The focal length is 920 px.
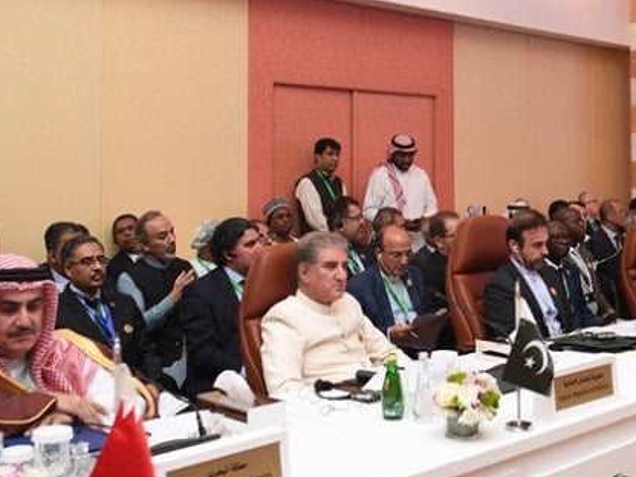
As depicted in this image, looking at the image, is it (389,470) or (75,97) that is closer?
(389,470)

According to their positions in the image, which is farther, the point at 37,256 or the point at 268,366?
the point at 37,256

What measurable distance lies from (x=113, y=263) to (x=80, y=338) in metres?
2.59

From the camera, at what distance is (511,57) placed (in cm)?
903

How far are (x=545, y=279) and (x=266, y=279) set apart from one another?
1.81m

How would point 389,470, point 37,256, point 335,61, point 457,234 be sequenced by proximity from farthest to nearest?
point 335,61 > point 37,256 > point 457,234 > point 389,470

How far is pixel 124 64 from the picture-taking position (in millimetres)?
6101

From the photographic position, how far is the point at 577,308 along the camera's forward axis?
5010mm

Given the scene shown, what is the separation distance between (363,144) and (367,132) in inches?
4.6

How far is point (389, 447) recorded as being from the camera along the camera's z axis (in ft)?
7.05

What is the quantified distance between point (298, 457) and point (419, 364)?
55cm

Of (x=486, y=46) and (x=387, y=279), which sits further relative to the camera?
(x=486, y=46)

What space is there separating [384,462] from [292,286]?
5.33ft

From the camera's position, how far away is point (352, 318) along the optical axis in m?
3.56

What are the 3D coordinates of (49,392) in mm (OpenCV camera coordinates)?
(-739, 423, 2488)

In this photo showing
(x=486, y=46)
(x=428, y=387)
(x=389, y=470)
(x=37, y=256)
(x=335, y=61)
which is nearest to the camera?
(x=389, y=470)

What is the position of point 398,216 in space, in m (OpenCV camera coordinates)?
(0.54, -0.15, 6.22)

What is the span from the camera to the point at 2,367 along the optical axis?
2.47 meters

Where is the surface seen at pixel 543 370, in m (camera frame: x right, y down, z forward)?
(0.54, 0.32, 2.23)

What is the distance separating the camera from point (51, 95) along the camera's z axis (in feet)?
18.8

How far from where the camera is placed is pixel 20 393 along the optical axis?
92.3 inches

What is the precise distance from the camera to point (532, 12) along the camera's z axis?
884cm

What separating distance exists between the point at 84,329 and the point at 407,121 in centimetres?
491
